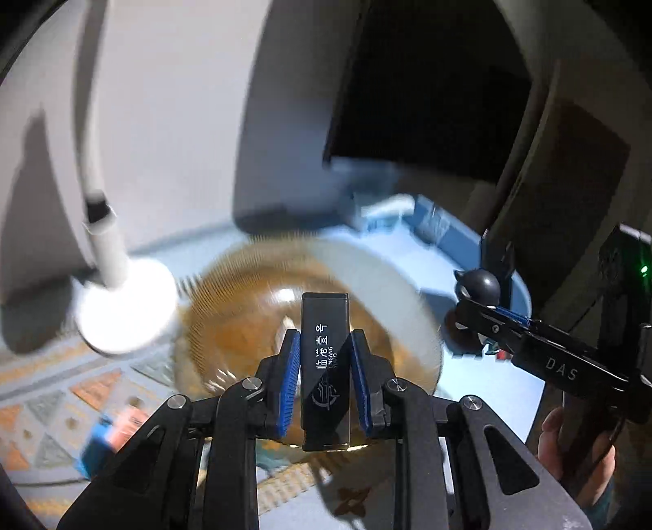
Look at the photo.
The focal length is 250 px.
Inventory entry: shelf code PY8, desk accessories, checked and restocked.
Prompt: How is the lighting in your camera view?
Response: It is uneven, with a bright left side, strong shadows and a dark right side.

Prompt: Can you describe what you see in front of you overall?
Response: My black gripper jaws with blue inner pads are around a slim black box with white Chinese characters and an anchor design. Behind it are a round amber-toned dish, a white stand and a patterned cloth on a table, with a dark screen further back. On the right, a hand is near another black device.

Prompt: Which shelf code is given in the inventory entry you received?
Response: PY8

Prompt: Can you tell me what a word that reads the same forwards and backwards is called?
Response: A palindrome

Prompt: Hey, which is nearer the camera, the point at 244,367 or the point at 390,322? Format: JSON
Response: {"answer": "point at 244,367"}

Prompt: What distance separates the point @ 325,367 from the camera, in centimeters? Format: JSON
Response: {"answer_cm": 10.9}

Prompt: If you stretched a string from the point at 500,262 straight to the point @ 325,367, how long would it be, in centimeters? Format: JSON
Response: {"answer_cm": 34.5}

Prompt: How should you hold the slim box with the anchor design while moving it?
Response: Grip its sides gently and keep it upright.

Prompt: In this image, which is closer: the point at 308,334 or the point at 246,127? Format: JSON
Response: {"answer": "point at 308,334"}

